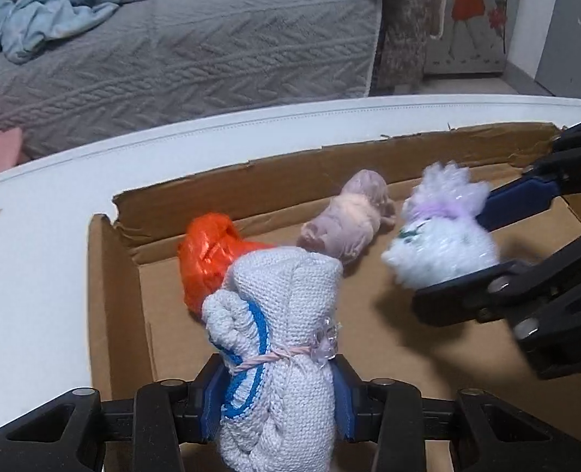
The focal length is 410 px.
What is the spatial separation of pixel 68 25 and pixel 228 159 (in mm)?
736

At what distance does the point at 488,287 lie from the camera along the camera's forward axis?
0.415 feet

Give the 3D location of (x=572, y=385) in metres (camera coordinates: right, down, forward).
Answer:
(0.145, 0.073, 0.162)

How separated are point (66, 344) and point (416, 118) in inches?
11.75

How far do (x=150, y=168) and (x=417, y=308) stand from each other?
20.4cm

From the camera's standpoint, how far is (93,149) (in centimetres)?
29.3

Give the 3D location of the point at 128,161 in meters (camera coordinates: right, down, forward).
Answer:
(-0.118, -0.056, 0.280)

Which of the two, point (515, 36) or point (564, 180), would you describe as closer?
point (564, 180)

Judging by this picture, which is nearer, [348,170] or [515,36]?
[348,170]

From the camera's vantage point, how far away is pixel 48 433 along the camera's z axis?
2.94 inches

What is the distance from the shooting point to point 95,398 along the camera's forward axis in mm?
85

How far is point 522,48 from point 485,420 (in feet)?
4.87

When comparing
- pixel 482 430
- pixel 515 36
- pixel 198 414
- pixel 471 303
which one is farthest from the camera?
pixel 515 36

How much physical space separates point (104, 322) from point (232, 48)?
822 mm

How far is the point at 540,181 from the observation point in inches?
6.27

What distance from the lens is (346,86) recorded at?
977 millimetres

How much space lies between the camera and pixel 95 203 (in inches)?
9.96

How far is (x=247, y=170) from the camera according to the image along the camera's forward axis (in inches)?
8.23

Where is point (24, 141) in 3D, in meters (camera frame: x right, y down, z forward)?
(-0.625, -0.233, 0.802)

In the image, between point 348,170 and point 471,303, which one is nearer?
point 471,303

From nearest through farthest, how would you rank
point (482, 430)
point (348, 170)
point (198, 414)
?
point (482, 430) < point (198, 414) < point (348, 170)

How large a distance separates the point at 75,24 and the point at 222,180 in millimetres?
797

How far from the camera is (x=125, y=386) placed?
13.9cm
